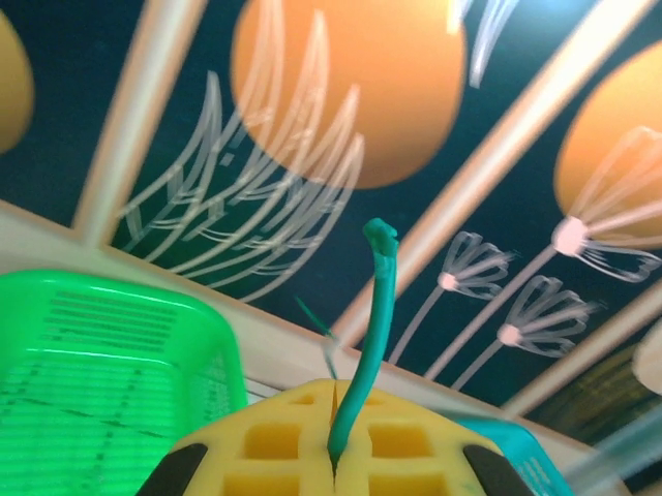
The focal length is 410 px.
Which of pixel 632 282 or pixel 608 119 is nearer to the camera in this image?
pixel 608 119

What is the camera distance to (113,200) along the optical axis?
459 mm

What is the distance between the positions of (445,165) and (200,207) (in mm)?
281

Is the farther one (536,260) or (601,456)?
(601,456)

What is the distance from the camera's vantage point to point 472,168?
1.498 ft

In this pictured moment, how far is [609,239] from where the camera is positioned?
1.691 feet

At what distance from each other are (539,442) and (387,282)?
859mm

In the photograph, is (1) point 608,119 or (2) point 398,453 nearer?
(2) point 398,453

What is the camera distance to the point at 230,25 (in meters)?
0.372

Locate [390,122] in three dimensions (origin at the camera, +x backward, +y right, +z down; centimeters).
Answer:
(-42.6, 6.4, -13.3)

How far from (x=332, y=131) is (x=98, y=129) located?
24.1 cm

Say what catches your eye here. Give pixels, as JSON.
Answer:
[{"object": "green cable", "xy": [375, 331]}]

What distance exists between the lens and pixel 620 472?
747mm

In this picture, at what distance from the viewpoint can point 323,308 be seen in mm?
556

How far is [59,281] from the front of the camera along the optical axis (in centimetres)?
43.6

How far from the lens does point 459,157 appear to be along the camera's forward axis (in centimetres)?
44.9

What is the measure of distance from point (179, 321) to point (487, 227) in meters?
0.400

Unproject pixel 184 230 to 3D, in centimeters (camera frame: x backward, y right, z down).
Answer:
(-48.3, -17.1, -2.3)
